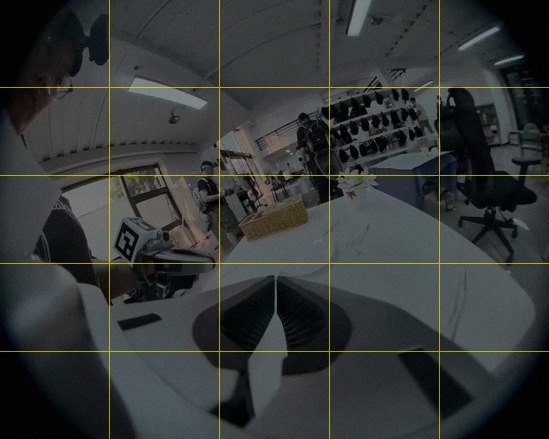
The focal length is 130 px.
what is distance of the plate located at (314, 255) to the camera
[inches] 12.9
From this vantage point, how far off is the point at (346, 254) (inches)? 10.8
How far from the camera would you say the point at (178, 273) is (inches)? 7.0
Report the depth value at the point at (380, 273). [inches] 7.3
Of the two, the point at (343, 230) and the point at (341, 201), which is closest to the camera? point at (343, 230)
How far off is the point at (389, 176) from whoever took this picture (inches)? 41.5
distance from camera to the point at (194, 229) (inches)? 106.9
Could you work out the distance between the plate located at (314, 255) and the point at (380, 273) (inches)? 6.6
